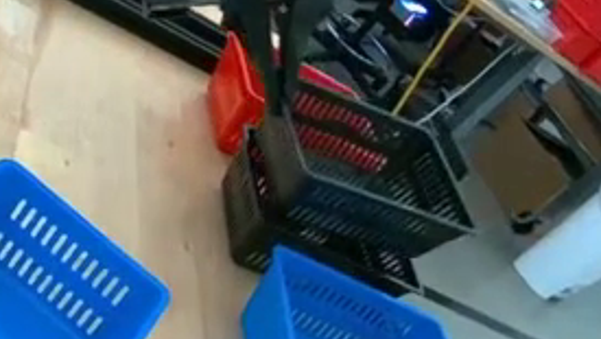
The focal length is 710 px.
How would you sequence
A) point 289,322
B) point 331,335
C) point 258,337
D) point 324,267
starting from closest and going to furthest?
point 289,322 → point 258,337 → point 324,267 → point 331,335

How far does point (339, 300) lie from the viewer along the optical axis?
490mm

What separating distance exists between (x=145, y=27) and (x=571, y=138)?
3.290m

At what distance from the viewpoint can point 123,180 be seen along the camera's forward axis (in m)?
0.493

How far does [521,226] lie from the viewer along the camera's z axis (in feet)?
11.924

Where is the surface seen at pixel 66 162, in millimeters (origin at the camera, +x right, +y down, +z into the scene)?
(-158, -6, 464)

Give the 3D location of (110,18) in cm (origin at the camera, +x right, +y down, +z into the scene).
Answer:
(-17.4, -13.7, 64.1)

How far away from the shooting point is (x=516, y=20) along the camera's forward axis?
2.716 meters

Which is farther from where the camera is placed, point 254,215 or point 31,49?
point 31,49

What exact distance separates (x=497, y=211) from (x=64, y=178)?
3406 mm

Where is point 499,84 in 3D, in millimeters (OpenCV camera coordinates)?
(795, -341, 3245)

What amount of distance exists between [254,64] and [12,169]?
20.6 cm

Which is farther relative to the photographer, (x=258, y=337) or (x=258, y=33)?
(x=258, y=33)

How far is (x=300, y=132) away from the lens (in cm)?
59.9

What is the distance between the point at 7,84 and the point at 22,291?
7.24 inches

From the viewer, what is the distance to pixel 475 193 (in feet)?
12.086

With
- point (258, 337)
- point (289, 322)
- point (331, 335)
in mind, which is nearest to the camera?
point (289, 322)

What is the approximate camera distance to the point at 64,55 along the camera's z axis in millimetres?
555

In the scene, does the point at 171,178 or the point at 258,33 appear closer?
the point at 258,33

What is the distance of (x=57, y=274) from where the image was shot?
355mm

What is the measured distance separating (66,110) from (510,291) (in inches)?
111.32

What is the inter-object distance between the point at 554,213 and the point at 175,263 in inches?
131.67

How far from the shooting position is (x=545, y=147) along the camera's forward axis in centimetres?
375.3
